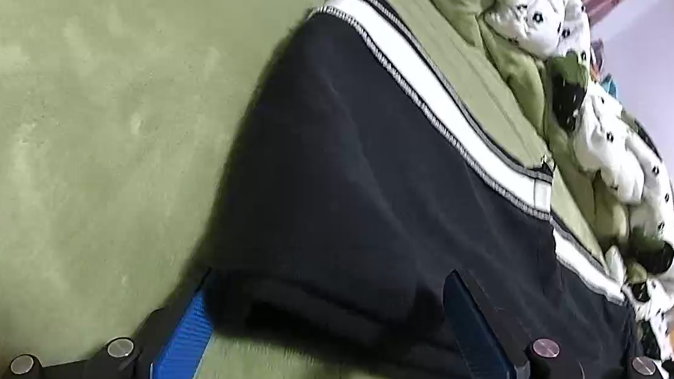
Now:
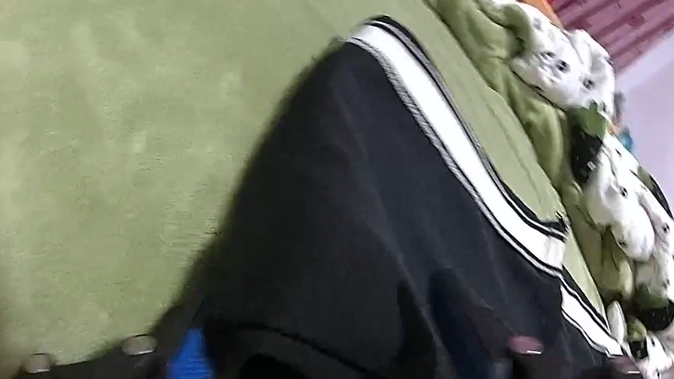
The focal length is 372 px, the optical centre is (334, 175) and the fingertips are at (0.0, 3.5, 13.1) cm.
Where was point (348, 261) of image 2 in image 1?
[337, 211]
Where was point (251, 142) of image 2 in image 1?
[238, 110]
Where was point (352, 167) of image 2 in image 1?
[335, 125]
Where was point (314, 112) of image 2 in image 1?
[294, 78]
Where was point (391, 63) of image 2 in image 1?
[366, 27]
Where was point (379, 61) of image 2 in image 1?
[353, 26]
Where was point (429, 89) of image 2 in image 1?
[405, 48]
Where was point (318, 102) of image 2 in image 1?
[297, 68]
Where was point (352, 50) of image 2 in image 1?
[327, 18]
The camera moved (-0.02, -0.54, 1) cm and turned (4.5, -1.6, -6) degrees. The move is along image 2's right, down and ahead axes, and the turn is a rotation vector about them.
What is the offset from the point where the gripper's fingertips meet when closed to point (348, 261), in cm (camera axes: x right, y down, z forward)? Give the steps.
Match in image 1: (337, 211)
Lens distortion: too large to triangulate
Estimated depth ≈ 11.3 cm
Right of the camera = (x - centre x) · depth / focal length = (348 - 334) · 11.3 / 372 = 0.4 cm
Down from the camera = (y - centre y) · depth / focal length = (261 - 175) · 11.3 / 372 = 2.6 cm
Offset = (right, down, depth) - fingertips = (0.4, 2.6, 11.3) - (0.0, 3.5, 13.1) = (0.4, -0.9, -1.8) cm
Between the fingers? maybe
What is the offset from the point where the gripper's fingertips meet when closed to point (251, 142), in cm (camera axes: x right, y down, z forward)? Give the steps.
Match in image 1: (238, 110)
Lens distortion: small
With the camera's turn undone = (238, 110) rotated by (-4.5, 1.6, 6) degrees = (256, 131)
Shift in y = 131 - 142 = -11 px
Pixels from centre = 131 - 175 = -44 px
Depth = (focal length · move down - pixels from centre · move ahead) / shift = (372 · (-0.54) - (-44) · 1) / (-11) = (-200.88 - (-44)) / (-11) = -156.88 / (-11) = 14.3 cm
Right of the camera = (x - centre x) · depth / focal length = (251 - 334) · 14.3 / 372 = -3.2 cm
Down from the camera = (y - centre y) · depth / focal length = (142 - 175) · 14.3 / 372 = -1.3 cm
Offset = (right, down, depth) - fingertips = (-3.2, -1.3, 14.3) - (0.0, 3.5, 13.1) = (-3.2, -4.8, 1.2) cm
Between the fingers? no
